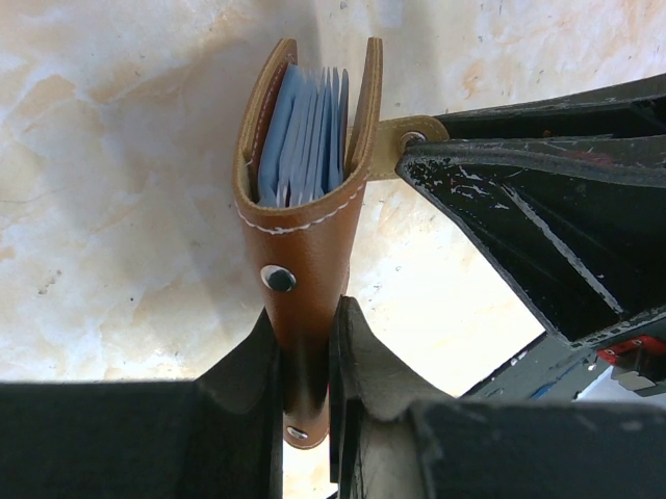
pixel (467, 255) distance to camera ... 9.6 inches
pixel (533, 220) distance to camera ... 5.3 inches
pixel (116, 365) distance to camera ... 6.0 inches
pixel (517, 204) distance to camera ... 5.2 inches
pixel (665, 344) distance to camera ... 4.9 inches
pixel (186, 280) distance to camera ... 6.1 inches
